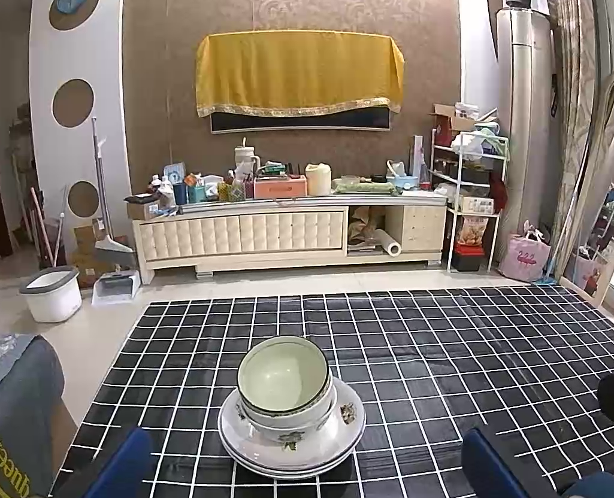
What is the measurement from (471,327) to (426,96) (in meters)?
1.914

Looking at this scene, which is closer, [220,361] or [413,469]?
[413,469]

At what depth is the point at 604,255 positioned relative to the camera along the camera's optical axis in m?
2.126

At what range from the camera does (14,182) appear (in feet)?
9.250

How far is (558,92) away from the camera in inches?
73.63

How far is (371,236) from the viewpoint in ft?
7.357

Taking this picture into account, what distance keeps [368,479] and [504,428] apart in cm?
22.9

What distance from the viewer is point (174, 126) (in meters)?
2.086

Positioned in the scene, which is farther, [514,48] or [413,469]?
[514,48]

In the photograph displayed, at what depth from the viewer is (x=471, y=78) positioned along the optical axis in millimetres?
2150

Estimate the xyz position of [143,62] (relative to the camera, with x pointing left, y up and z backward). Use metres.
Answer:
(0.989, 1.214, -1.924)

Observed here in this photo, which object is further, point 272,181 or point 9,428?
point 272,181

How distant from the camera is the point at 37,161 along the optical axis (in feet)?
6.437

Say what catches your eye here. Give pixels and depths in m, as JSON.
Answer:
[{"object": "black checked table", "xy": [448, 371], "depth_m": 0.576}, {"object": "cream TV cabinet", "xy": [286, 233], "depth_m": 2.004}]

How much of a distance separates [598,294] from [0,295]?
3963 mm

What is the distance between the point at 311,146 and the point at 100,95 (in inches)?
55.03

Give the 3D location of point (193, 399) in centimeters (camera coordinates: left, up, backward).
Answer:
(17.8, -22.9, -51.6)

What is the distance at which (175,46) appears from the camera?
75.38 inches
